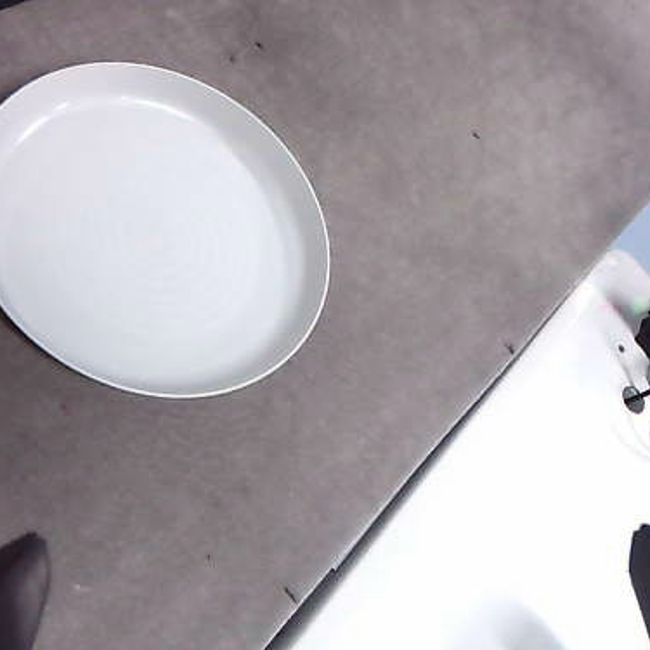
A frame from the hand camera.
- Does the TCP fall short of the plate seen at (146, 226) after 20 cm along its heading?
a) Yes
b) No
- a)
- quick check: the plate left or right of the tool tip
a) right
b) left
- b)
